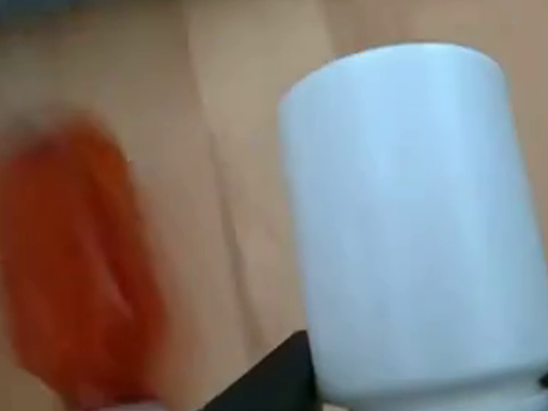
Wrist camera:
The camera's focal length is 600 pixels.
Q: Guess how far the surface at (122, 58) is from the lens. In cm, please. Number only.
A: 26.8
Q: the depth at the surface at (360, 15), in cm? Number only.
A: 25.2
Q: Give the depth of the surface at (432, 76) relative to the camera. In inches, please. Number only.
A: 3.4
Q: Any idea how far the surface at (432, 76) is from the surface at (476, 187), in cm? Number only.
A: 1.8
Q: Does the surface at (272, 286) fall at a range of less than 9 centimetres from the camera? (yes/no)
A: No
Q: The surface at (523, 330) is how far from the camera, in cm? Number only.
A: 7.8
